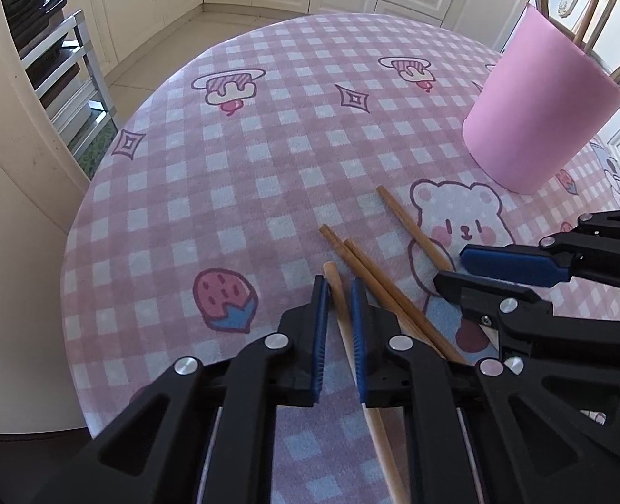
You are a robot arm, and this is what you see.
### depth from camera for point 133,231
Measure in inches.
~5.1 in

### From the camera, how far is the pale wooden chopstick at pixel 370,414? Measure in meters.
~0.108 m

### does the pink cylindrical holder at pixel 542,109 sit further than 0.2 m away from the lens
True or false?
False

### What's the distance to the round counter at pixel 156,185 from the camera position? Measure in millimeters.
~139 mm

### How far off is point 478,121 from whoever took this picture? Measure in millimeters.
~156 mm

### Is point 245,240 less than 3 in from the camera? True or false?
False

